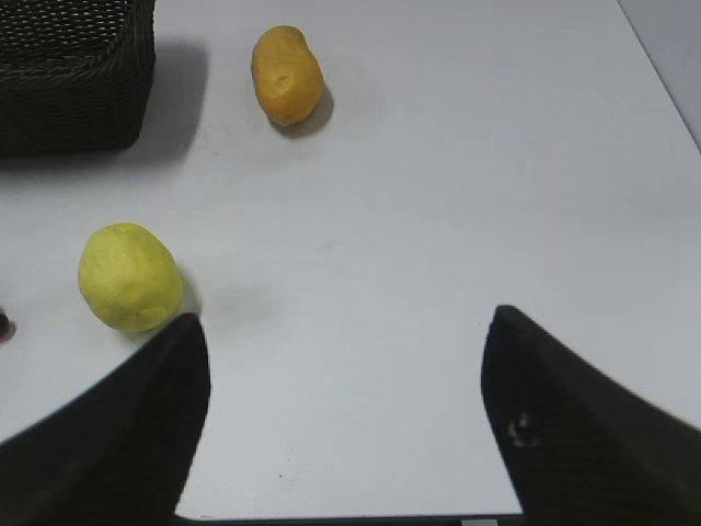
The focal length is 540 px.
Give the range difference of point (x=179, y=109) relative to point (x=73, y=323).
Answer:
About 14.3 cm
Distance of point (x=356, y=186) from camera < 70 cm? Yes or no?
Answer:
Yes
How far does the camera sit from point (x=303, y=444)?
Answer:
About 31.3 cm
Tell me the distance between the camera and point (x=458, y=159).
Answer:
About 44.3 cm
Of point (x=110, y=336) and point (x=581, y=432), which sits deeper in the scene?
Answer:
Point (x=110, y=336)
